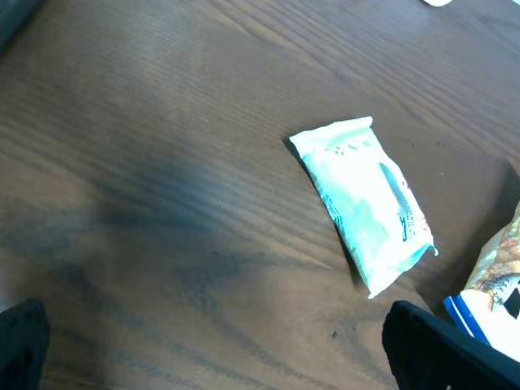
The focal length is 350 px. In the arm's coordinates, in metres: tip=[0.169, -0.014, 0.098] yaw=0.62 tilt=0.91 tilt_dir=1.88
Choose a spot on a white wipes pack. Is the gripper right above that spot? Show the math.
White wipes pack: pixel (366, 195)
Going straight down, the gripper lands at: (139, 330)
Error right in the picture ≈ 0.145 m
Error up in the picture ≈ 0.089 m
Picture right, in the arm's axes = (cos(yaw), sin(yaw)) = (cos(0.62), sin(0.62)) = (0.814, 0.581)
Picture up, in the arm's axes = (-sin(yaw), cos(yaw)) = (-0.581, 0.814)
Move = error right × picture right + error up × picture up = 0.145 × (0.814, 0.581) + 0.089 × (-0.581, 0.814) = (0.066, 0.157) m
New position = tip + move = (0.169, -0.014) + (0.066, 0.157) = (0.235, 0.143) m
Distance to move = √(0.066² + 0.157²) = 0.170 m
Lined up (within 0.02 m)? 0.170 ≥ 0.02, so no
